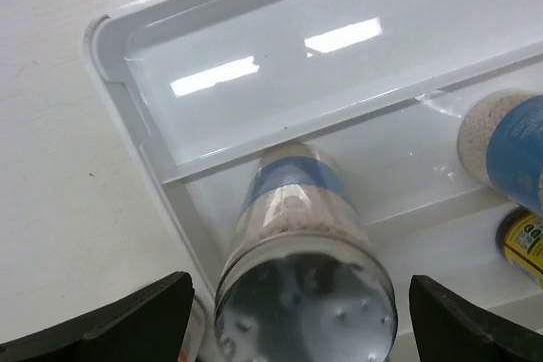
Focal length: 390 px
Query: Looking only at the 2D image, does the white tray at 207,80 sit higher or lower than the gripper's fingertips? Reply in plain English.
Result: In the 2D image, the white tray at 207,80 appears higher than the gripper's fingertips.
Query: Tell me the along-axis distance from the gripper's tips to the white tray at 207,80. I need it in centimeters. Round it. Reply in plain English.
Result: 13 cm.
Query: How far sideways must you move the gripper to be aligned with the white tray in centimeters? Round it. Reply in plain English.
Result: 6 cm to the left.
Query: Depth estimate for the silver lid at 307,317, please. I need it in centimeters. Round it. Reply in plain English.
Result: Approximately 12 cm.
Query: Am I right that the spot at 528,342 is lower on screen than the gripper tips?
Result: Yes.
